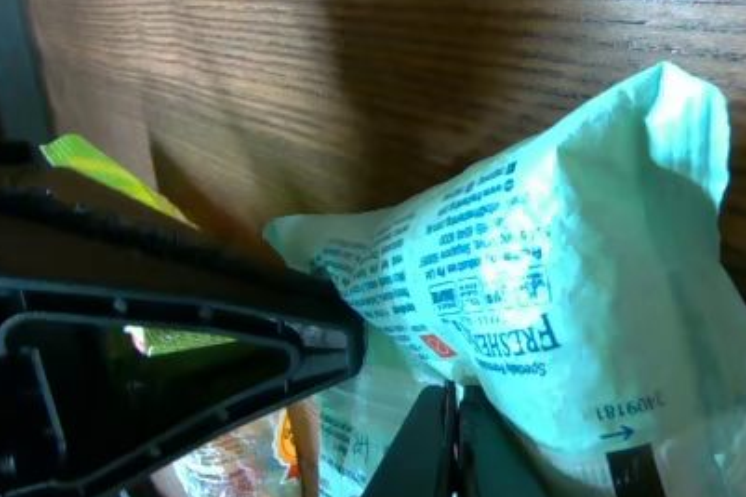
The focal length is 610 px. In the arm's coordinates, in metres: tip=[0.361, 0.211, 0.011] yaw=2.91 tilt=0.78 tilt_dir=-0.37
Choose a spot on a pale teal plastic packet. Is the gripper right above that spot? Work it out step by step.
Pale teal plastic packet: pixel (540, 278)
Where the gripper would land: (551, 350)
Error right in the image ≈ 0.019 m
Error up in the image ≈ 0.032 m
Image right, in the arm's axes = (cos(yaw), sin(yaw)) = (cos(2.91), sin(2.91)) = (-0.973, 0.230)
Image up, in the arm's axes = (-sin(yaw), cos(yaw)) = (-0.230, -0.973)
Move = error right × image right + error up × image up = 0.019 × (-0.973, 0.230) + 0.032 × (-0.230, -0.973) = (-0.026, -0.027) m
New position = tip + move = (0.361, 0.211) + (-0.026, -0.027) = (0.335, 0.184) m
Length of the move = √((-0.026)² + (-0.027)²) = 0.037 m
Lined up (within 0.02 m)? 0.037 ≥ 0.02, so no
